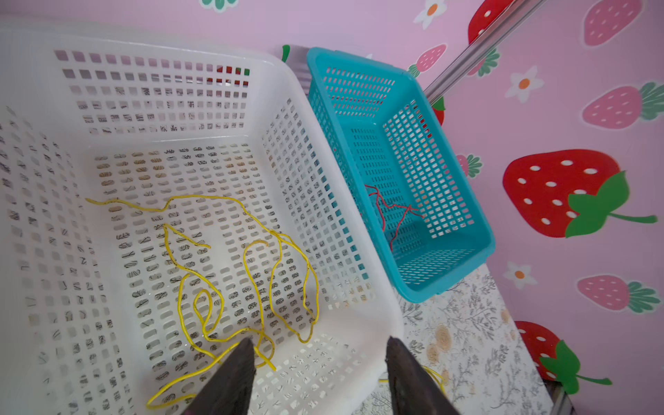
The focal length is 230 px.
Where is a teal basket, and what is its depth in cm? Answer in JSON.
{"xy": [370, 104], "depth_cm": 46.5}
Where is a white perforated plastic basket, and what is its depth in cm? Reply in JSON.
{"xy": [139, 121], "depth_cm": 25.4}
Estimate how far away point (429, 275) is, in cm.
31.9
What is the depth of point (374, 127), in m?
0.51
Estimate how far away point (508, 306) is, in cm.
58.7
